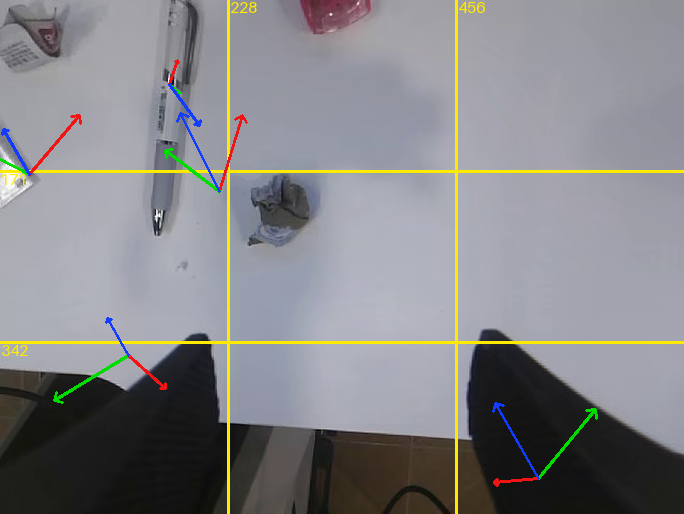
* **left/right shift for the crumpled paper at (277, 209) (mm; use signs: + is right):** -31
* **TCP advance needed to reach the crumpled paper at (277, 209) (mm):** 172
